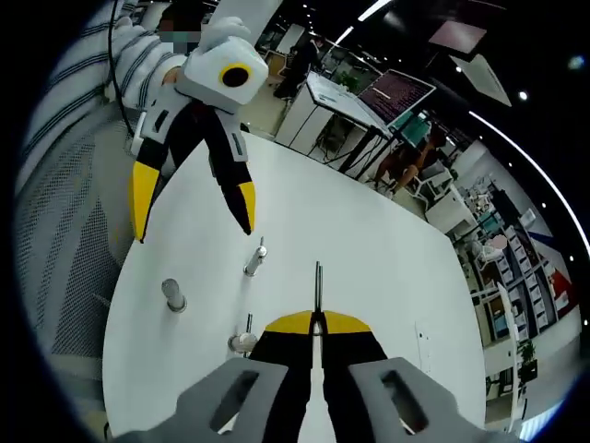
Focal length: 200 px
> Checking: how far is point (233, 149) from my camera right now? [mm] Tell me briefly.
I'd say 168 mm.
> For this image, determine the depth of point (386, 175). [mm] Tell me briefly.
That's 2175 mm.
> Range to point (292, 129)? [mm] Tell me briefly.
1804 mm.
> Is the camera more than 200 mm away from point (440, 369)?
Yes.
